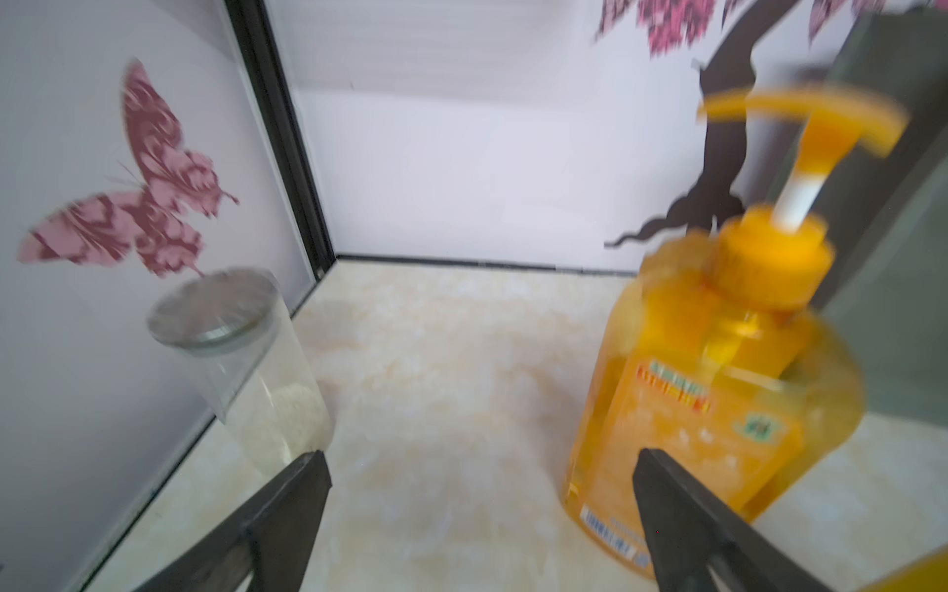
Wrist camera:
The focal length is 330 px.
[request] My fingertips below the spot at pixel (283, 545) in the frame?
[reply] No.
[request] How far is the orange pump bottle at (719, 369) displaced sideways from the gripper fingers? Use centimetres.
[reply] My estimate is 9.3cm to the right.
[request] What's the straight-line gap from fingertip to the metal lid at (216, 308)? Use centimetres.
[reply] Roughly 19.1cm.
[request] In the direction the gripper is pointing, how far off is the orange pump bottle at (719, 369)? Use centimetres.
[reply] 3.7cm ahead.
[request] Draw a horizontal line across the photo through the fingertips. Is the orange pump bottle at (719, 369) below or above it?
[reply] In the photo, the orange pump bottle at (719, 369) is above the fingertips.
